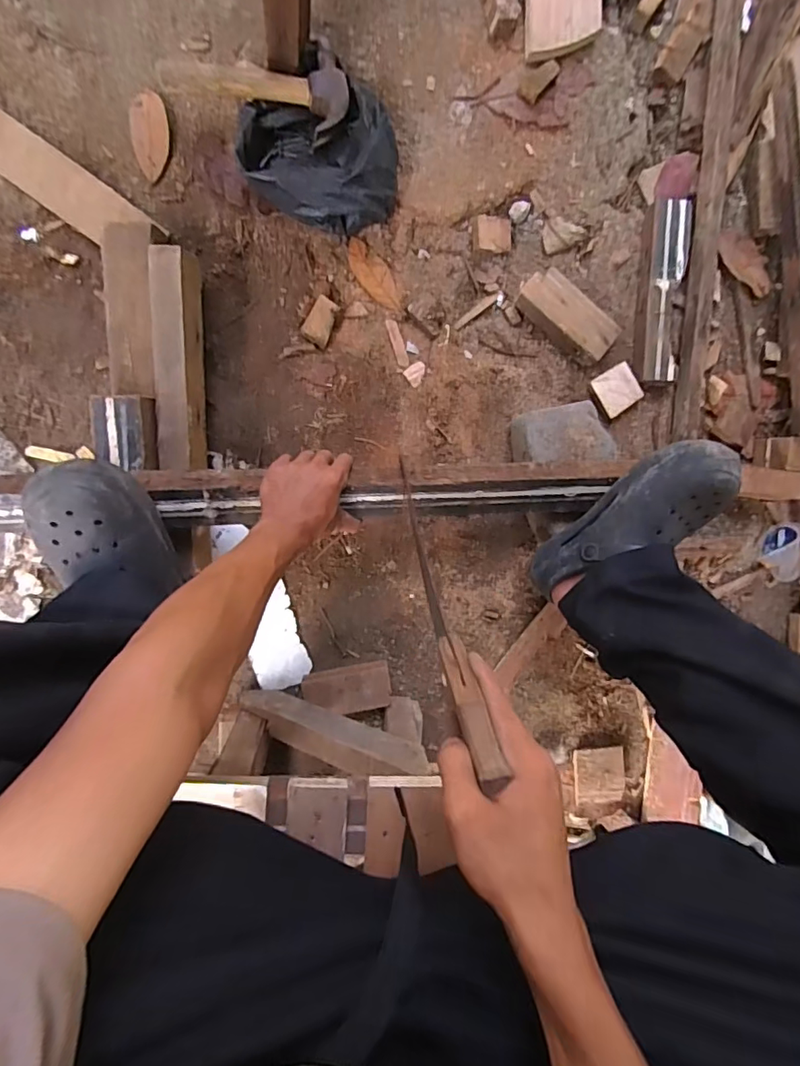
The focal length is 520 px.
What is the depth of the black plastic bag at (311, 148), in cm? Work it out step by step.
Opposite edges: (246, 101), (361, 232)
Real size ≈ 21.2 cm
Size in the image = √((361 − 246)² + (232 − 101)²) = 174 px
Distance = focal length × real size / size in the image = 520 × 21.2 / 174 = 63.4 cm
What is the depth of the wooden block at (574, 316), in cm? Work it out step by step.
Opposite edges: (525, 281), (606, 354)
Real size ≈ 15.0 cm
Size in the image = √((606 − 525)² + (354 − 281)²) = 109 px
Distance = focal length × real size / size in the image = 520 × 15.0 / 109 = 71.6 cm
